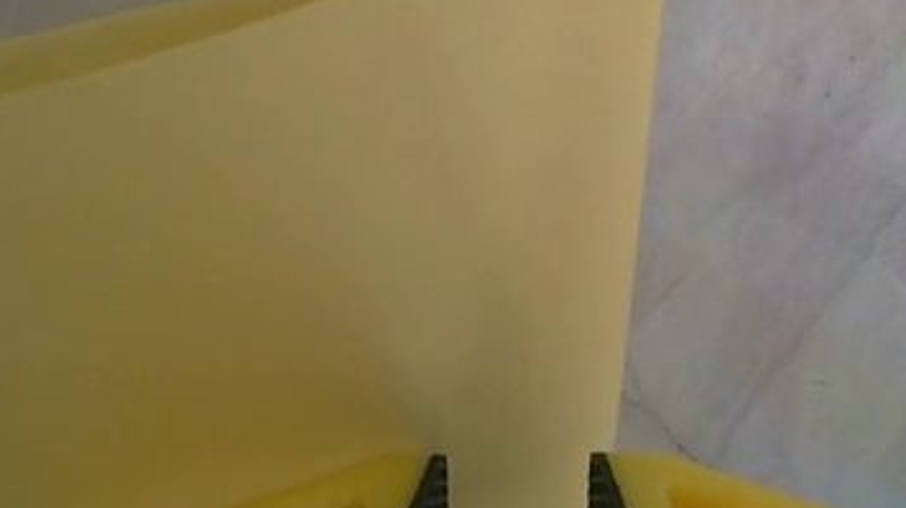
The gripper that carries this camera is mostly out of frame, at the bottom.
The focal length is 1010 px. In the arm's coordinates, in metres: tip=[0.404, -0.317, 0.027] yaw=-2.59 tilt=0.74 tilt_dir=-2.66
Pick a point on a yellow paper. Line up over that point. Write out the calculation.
Yellow paper: at (49, 297)
Spot straight below the gripper: (478, 470)
Gap right in the image ≈ -0.032 m
Gap up in the image ≈ 0.038 m
Image right, in the arm's axes = (cos(yaw), sin(yaw)) = (cos(-2.59), sin(-2.59)) = (-0.852, -0.524)
Image up, in the arm's axes = (-sin(yaw), cos(yaw)) = (0.524, -0.852)
Move = gap right × image right + gap up × image up = -0.032 × (-0.852, -0.524) + 0.038 × (0.524, -0.852) = (0.047, -0.016) m
Goal = tip + move = (0.404, -0.317) + (0.047, -0.016) = (0.451, -0.333) m
Distance to move = √(0.047² + (-0.016)²) = 0.050 m
Lined up to begin with (within 0.02 m)? 0.050 ≥ 0.02, so no
